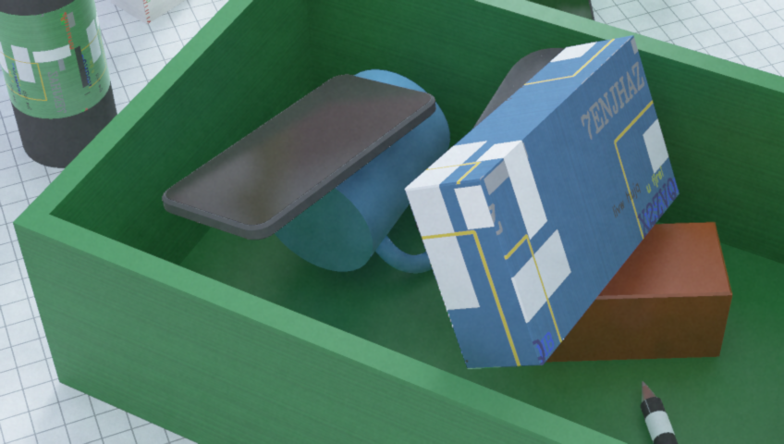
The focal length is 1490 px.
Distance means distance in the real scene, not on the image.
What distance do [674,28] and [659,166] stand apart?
0.251 m

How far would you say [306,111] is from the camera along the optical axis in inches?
30.75

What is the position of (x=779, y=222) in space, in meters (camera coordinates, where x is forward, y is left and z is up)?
(0.805, -0.210, 0.000)

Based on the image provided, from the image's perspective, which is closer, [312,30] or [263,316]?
[263,316]

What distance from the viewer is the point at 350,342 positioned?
2.098 feet

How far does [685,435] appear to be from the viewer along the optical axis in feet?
2.443

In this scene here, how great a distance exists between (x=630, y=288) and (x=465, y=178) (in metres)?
0.169

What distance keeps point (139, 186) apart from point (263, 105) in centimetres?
12.2

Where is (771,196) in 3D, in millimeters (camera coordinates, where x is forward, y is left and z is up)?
(796, -203, 14)

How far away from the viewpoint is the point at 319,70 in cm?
90.3

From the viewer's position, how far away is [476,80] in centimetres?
84.4

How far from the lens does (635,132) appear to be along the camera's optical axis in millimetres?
732

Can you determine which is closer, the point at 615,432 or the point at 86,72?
the point at 615,432

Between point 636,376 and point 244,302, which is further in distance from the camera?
point 636,376

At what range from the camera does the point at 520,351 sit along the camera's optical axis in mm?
634

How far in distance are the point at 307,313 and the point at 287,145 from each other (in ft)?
0.340

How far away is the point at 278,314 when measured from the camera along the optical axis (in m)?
0.651

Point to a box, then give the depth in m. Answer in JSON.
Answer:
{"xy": [545, 203], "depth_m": 0.648}
